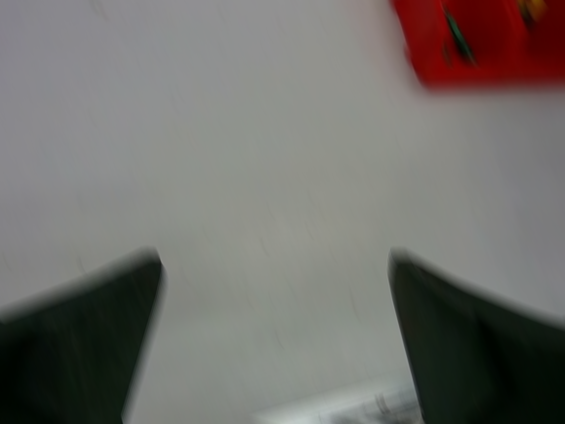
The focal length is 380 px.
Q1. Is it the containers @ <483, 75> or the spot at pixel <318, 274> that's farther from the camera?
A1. The containers @ <483, 75>

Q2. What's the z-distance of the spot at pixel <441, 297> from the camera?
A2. 9.9 centimetres

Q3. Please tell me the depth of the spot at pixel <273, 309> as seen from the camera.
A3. 38.4 centimetres

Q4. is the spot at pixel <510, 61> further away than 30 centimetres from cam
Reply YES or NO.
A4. YES

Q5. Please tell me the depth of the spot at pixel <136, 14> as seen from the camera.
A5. 43.7 centimetres

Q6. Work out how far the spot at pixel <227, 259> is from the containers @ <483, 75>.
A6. 41.2 centimetres

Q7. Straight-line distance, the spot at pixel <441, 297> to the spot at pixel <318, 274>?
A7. 30.9 centimetres

